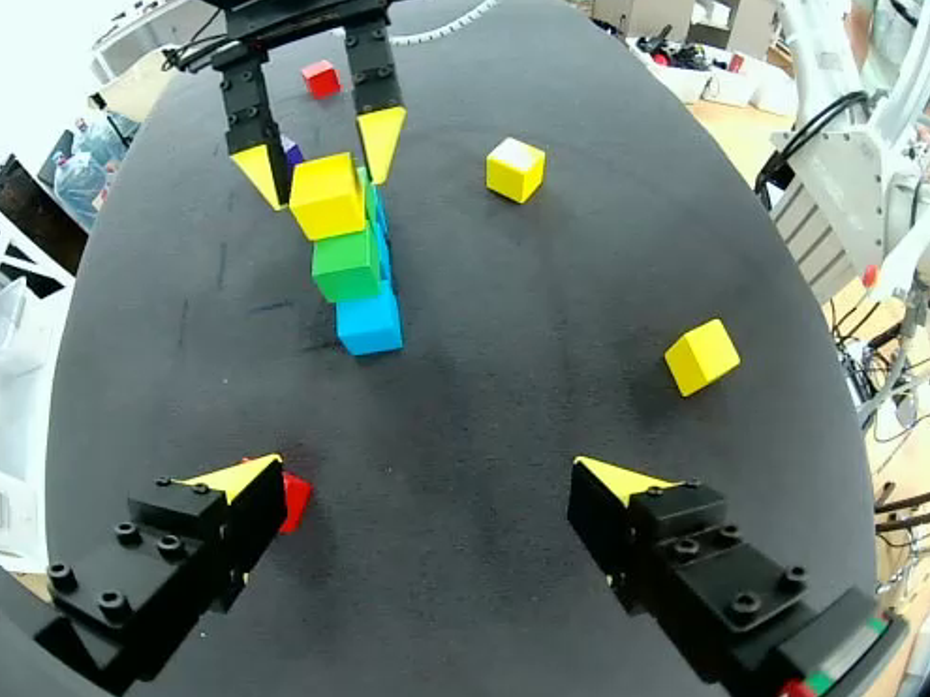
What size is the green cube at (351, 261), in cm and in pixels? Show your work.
Real span ≈ 3.3 cm
Edge pixels: (313, 267), (378, 258)
Span in pixels = √((378 − 313)² + (267 − 258)²) = 66 px
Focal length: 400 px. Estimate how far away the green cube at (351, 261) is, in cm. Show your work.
Depth = focal length × real span ÷ span in pixels = 400 × 3.3 ÷ 66 = 20.0 cm
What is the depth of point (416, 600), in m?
0.166
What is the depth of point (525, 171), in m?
0.242
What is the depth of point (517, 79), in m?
0.345
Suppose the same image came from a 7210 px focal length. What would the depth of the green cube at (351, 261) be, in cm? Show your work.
Depth = focal length × real span ÷ span in pixels = 7210 × 3.3 ÷ 66 = 360.5 cm
